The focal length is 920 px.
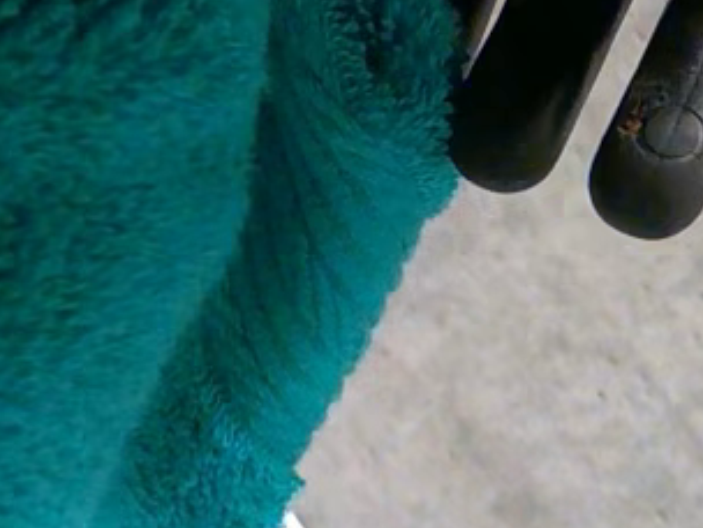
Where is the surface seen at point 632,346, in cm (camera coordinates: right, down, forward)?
(21.2, 6.1, 68.8)

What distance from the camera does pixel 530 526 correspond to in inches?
28.16

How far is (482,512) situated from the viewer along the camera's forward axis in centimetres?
72.4

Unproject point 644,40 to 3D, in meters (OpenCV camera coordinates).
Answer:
(0.220, -0.168, 0.671)

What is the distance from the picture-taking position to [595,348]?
0.694 m

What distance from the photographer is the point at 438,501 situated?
733 millimetres

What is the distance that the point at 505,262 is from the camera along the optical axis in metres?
0.708

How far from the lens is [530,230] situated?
0.701m

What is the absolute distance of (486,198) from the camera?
2.329ft

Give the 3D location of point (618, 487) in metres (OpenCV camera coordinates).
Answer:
(0.203, 0.169, 0.696)

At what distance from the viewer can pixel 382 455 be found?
2.435ft

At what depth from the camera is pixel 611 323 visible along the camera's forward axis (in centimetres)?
69.0
